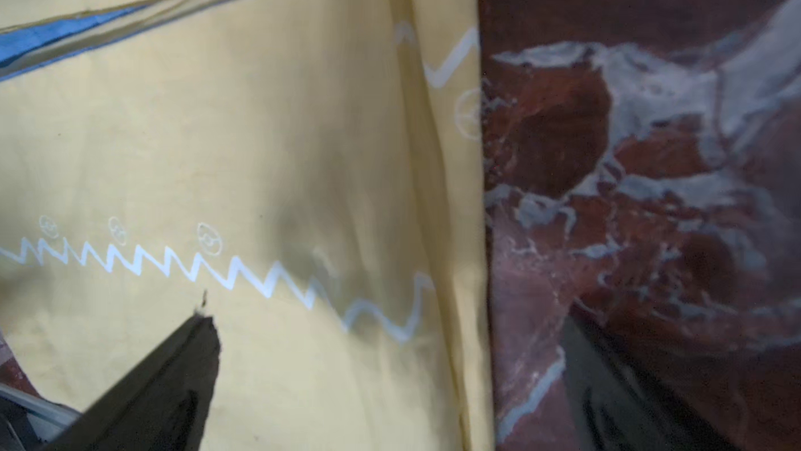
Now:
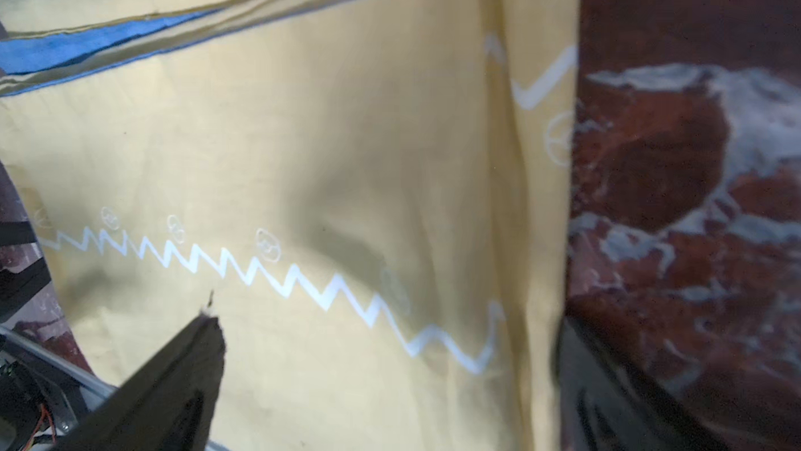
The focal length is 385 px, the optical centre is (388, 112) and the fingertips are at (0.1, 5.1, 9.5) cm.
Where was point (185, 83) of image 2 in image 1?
[117, 79]
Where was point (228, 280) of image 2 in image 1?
[173, 279]
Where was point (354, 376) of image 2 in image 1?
[302, 362]
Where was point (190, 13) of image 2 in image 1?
[121, 9]
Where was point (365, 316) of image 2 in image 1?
[305, 299]
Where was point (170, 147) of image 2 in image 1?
[106, 146]
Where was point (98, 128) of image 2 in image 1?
[30, 131]
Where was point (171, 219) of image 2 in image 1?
[112, 221]
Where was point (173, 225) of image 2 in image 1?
[114, 227]
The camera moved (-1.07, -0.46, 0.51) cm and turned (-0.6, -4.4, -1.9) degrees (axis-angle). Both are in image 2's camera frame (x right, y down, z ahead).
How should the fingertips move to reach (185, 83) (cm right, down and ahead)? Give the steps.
Same point in image 1: (117, 79)
Lens distortion: small
With the camera's turn undone = (117, 79) rotated by (0.6, 4.4, 1.9) degrees = (160, 69)
Disparity in x = 160 - 185 = -25 px
Pixels from centre = 160 - 388 = -228 px
Depth = (focal length * move right - pixels from centre * move ahead) / disparity = (385 * (-1.07) - (-228) * 0.51) / (-25) = (-411.95 - (-116.28)) / (-25) = -295.67 / (-25) = 11.8 cm
Right of the camera = (x - centre x) * depth / focal length = (185 - 388) * 11.8 / 385 = -6.2 cm
Down from the camera = (y - centre y) * depth / focal length = (83 - 112) * 11.8 / 385 = -0.9 cm
From the fingertips = (right, down, depth) - fingertips = (-6.2, -0.9, 11.8) - (0.1, 5.1, 9.5) = (-6.3, -6.0, 2.3) cm
Would the fingertips close on that exact spot? no
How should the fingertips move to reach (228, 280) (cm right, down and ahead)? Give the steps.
Same point in image 1: (173, 279)
Lens distortion: small
With the camera's turn undone = (173, 279) rotated by (0.6, 4.4, 1.9) degrees = (206, 261)
Disparity in x = 206 - 228 = -22 px
Pixels from centre = 206 - 388 = -182 px
Depth = (focal length * move right - pixels from centre * move ahead) / disparity = (385 * (-1.07) - (-182) * 0.51) / (-22) = (-411.95 - (-92.82)) / (-22) = -319.13 / (-22) = 14.5 cm
Right of the camera: about -6.0 cm
Down from the camera: about 5.9 cm
From the fingertips = (right, down, depth) - fingertips = (-6.0, 5.9, 14.5) - (0.1, 5.1, 9.5) = (-6.1, 0.8, 5.0) cm
Would the fingertips close on that exact spot? no
